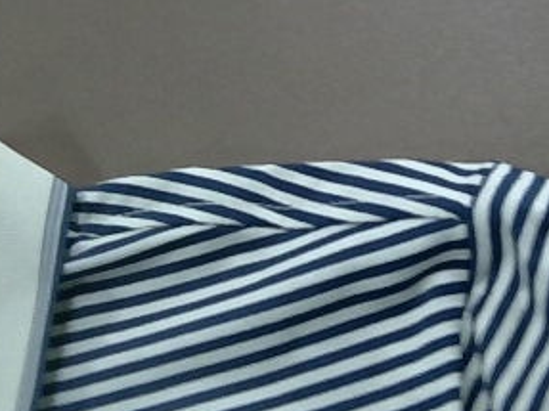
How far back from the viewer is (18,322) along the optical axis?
0.244 meters

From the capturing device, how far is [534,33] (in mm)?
230

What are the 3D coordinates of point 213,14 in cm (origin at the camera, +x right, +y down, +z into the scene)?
(-1.8, -5.6, 26.0)

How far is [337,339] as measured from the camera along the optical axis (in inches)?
8.84

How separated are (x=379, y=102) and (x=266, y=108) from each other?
3.2cm

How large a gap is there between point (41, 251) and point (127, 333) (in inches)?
1.28

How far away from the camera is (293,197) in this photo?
238 millimetres

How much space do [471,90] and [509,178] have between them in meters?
0.031

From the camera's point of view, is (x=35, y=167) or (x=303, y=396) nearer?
(x=303, y=396)

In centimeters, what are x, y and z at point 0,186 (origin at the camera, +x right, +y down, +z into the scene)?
(-7.6, -0.5, 25.4)

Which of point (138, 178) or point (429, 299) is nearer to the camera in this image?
point (429, 299)

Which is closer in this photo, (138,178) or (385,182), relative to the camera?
(385,182)

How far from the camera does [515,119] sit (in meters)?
0.227

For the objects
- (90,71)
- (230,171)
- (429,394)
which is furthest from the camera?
(90,71)

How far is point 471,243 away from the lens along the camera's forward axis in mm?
214

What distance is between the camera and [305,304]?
0.737ft

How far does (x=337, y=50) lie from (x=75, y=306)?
10.2 centimetres

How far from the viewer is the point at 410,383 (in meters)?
0.215

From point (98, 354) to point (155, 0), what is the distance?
0.105 metres

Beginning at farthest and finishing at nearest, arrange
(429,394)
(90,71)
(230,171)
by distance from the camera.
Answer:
(90,71) > (230,171) > (429,394)

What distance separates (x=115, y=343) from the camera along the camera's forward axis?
0.796 feet

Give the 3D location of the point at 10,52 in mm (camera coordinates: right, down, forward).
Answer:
(-81, -47, 278)

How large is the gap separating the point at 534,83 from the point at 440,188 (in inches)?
1.55
